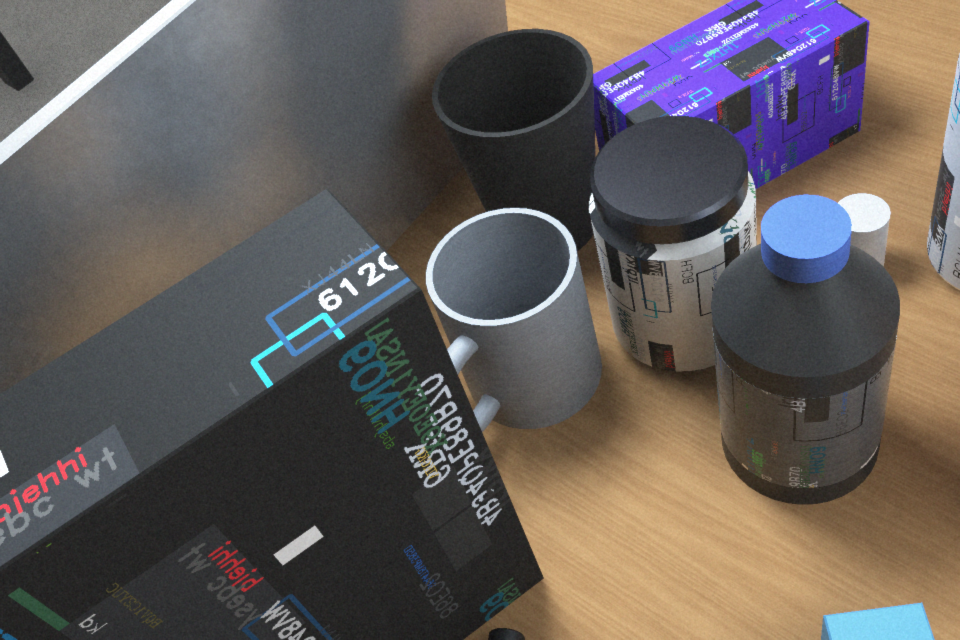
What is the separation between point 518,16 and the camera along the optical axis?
27.60 inches

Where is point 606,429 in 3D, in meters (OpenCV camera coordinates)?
(0.060, 0.052, 0.482)

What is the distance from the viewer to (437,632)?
41.6cm

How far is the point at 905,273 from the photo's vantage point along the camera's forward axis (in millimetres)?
498

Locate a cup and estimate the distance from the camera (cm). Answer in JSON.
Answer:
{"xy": [521, 98], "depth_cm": 54.3}

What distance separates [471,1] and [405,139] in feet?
0.27

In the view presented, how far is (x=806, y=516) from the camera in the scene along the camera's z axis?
433mm

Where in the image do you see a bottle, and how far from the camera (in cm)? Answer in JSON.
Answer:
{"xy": [804, 354], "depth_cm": 36.0}

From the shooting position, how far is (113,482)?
0.888 feet

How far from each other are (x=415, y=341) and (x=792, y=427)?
0.556ft

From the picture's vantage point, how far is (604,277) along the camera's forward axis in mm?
470

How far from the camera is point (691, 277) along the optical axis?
43.1 cm

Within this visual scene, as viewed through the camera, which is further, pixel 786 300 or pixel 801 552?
pixel 801 552

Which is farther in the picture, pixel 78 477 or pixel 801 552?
pixel 801 552

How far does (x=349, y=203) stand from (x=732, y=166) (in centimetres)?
20.7

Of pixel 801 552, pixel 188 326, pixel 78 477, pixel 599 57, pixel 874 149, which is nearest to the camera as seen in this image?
pixel 78 477

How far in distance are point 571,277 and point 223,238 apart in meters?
0.16

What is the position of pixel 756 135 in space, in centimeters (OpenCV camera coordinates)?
(14.3, -9.6, 52.4)

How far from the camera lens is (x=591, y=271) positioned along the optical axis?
544 mm
